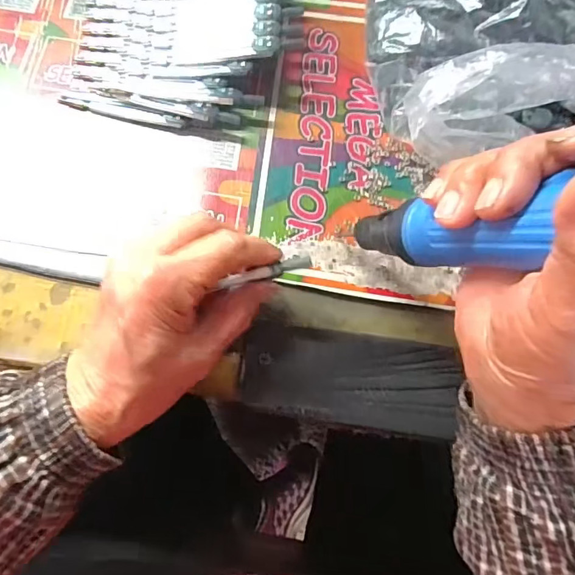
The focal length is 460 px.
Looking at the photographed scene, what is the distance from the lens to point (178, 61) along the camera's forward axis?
0.981 feet

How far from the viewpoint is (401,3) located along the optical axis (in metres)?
0.33

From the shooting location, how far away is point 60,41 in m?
0.31

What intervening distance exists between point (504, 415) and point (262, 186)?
18.5 centimetres

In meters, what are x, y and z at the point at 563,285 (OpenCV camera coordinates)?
(0.081, -0.002, 0.156)

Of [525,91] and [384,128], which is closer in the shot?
[525,91]

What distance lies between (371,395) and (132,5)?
1.046 ft

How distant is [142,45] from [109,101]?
4.7cm

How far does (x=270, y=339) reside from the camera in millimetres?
272

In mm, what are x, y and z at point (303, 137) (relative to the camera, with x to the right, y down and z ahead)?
(9, -108, 321)

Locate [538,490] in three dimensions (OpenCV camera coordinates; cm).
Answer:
(9.9, 8.1, 21.7)

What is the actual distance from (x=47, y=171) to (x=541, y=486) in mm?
321

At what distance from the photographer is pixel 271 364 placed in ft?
0.89

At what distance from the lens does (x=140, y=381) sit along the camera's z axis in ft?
0.63

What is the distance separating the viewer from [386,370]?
0.28m

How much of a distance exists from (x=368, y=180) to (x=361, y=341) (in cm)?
11.1

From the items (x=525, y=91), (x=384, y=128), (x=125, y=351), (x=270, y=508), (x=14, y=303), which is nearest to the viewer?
(x=125, y=351)

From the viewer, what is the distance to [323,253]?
298 millimetres

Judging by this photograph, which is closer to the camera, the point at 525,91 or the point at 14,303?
the point at 14,303

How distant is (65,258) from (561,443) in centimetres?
26.7

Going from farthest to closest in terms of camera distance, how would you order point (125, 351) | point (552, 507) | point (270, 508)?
point (270, 508) → point (552, 507) → point (125, 351)

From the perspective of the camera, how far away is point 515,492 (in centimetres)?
22.6
